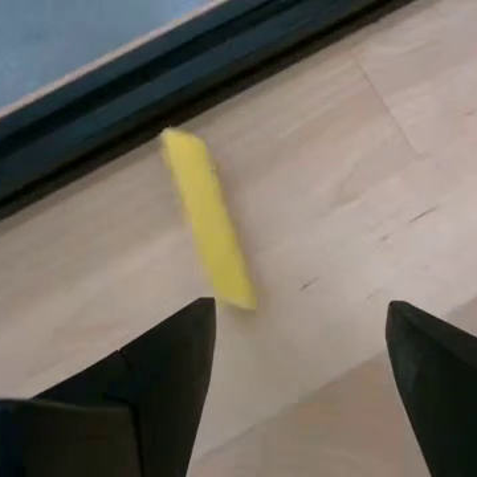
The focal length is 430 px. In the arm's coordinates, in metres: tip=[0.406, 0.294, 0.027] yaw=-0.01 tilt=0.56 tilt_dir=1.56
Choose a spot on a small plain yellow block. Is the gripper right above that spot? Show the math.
Small plain yellow block: pixel (207, 217)
Where the gripper would land: (292, 320)
Gap right in the image ≈ -0.027 m
Gap up in the image ≈ 0.033 m
Image right, in the arm's axes = (cos(yaw), sin(yaw)) = (cos(-0.01), sin(-0.01)) = (1.000, -0.010)
Image up, in the arm's axes = (-sin(yaw), cos(yaw)) = (0.010, 1.000)
Move = gap right × image right + gap up × image up = -0.027 × (1.000, -0.010) + 0.033 × (0.010, 1.000) = (-0.027, 0.033) m
Target = tip + move = (0.406, 0.294) + (-0.027, 0.033) = (0.379, 0.327) m
Distance to move = √((-0.027)² + 0.033²) = 0.043 m
Lined up (within 0.02 m)? 0.043 ≥ 0.02, so no
